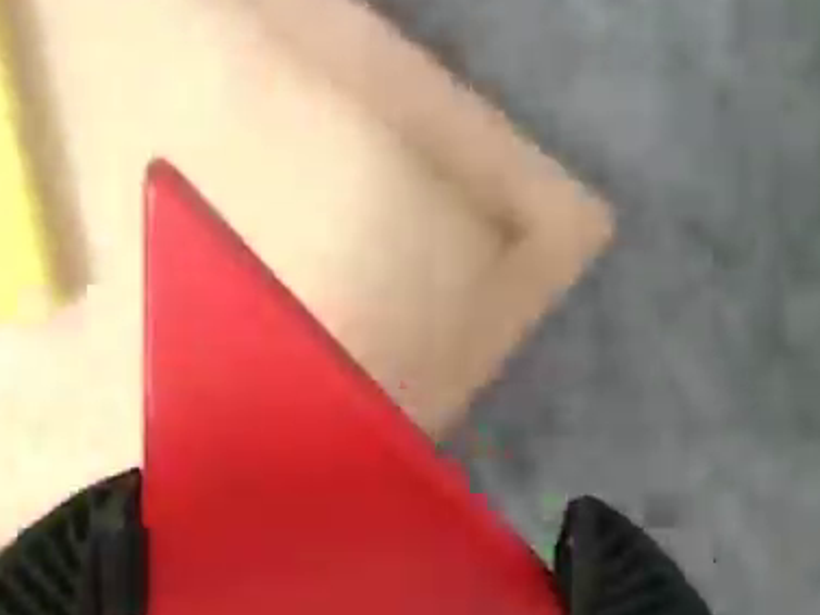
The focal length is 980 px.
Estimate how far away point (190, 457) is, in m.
0.11
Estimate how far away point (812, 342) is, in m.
0.17
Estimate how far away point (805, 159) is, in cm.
16.1
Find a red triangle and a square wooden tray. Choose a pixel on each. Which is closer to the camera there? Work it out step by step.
Red triangle: at (336, 583), depth ≈ 11.8 cm
Square wooden tray: at (181, 38), depth ≈ 14.9 cm
Comparison: 11.8 < 14.9
Closer to the camera: red triangle
